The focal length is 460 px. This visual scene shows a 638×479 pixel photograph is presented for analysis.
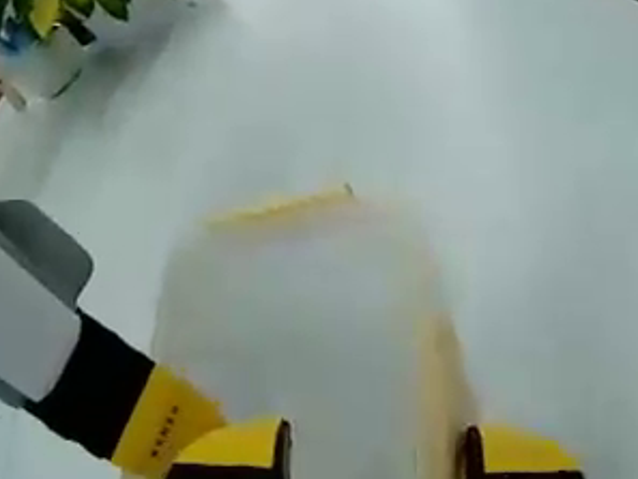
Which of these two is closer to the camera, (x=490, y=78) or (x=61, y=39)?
(x=490, y=78)

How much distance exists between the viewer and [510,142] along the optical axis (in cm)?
23.5

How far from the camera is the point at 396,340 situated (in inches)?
8.13

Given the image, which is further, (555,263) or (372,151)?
(372,151)

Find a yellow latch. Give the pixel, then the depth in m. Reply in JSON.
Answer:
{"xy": [284, 205], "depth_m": 0.280}

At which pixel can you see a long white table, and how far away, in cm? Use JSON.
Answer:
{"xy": [559, 179], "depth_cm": 21.1}

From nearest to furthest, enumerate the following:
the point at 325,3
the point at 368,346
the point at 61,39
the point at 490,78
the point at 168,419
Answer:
the point at 168,419
the point at 368,346
the point at 490,78
the point at 325,3
the point at 61,39

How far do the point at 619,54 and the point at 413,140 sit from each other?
0.155 m

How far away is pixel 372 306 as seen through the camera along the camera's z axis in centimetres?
22.1

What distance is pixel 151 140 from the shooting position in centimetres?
39.6

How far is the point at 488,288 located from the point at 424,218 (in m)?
0.054

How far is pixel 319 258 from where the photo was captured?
0.249 metres

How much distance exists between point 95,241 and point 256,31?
257 millimetres

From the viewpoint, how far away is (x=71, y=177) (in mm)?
437

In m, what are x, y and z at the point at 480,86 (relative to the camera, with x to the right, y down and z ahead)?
(0.101, -0.097, 0.266)

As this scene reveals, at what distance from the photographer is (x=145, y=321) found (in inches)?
11.08

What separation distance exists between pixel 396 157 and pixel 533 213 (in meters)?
0.090

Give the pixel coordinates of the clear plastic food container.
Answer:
(325, 415)

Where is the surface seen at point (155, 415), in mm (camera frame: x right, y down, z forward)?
(-35, 37, 87)

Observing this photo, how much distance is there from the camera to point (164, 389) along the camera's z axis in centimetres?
9.0
